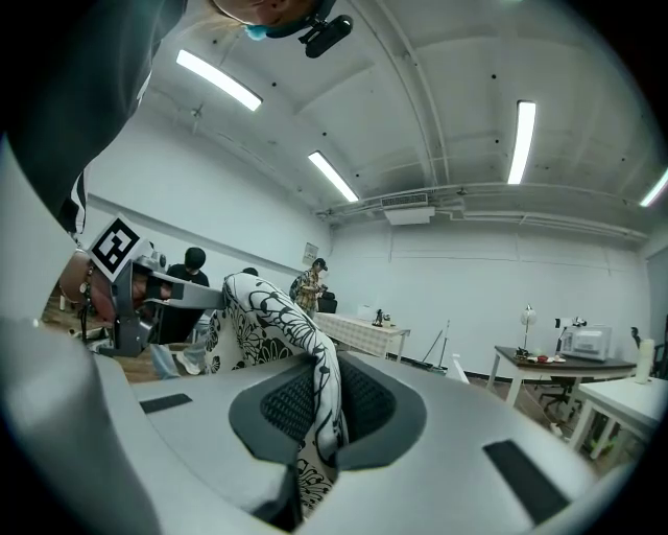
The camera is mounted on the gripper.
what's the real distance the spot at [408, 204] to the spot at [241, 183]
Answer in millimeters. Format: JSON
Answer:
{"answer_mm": 3170}
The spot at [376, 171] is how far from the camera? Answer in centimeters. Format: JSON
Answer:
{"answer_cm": 272.7}
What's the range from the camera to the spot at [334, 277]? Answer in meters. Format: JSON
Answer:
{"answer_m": 4.300}
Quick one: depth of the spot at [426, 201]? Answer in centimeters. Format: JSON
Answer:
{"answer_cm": 244.9}
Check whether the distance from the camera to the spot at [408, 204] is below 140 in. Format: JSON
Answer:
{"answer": true}
